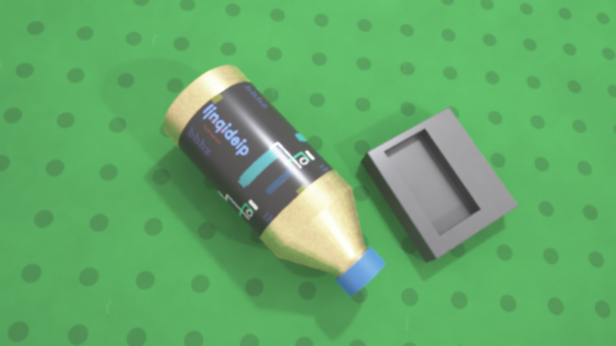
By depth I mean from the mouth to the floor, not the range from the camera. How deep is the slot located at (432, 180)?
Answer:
about 1.0 centimeters
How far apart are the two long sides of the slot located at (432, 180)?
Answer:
about 3.6 centimeters
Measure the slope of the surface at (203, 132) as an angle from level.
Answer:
about 36°
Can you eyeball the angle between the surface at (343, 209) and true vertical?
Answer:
about 50°
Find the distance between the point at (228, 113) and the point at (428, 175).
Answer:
about 15.0 centimeters
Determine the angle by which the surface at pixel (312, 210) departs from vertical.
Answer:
about 84°
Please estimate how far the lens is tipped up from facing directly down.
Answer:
about 18°
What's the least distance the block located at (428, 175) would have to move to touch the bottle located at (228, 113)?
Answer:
about 3.0 centimeters
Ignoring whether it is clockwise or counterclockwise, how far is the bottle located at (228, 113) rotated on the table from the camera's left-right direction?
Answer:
about 47°
